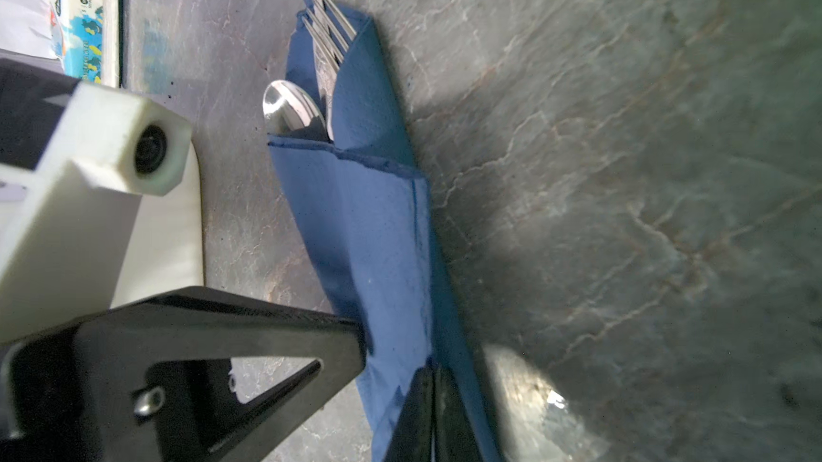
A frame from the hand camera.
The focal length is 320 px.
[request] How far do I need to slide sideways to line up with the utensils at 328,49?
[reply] Left: 4 centimeters
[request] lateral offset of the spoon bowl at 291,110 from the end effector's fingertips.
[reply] Left: 6 centimeters
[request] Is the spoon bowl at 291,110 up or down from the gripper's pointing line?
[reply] Up
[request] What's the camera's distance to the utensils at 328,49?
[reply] 14 centimeters
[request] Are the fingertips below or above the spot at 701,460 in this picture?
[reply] Above
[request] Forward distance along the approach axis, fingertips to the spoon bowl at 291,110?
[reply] 9 centimeters
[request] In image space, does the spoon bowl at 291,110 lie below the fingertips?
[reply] No
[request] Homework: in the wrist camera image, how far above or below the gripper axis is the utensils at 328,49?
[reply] Up: 8 centimeters
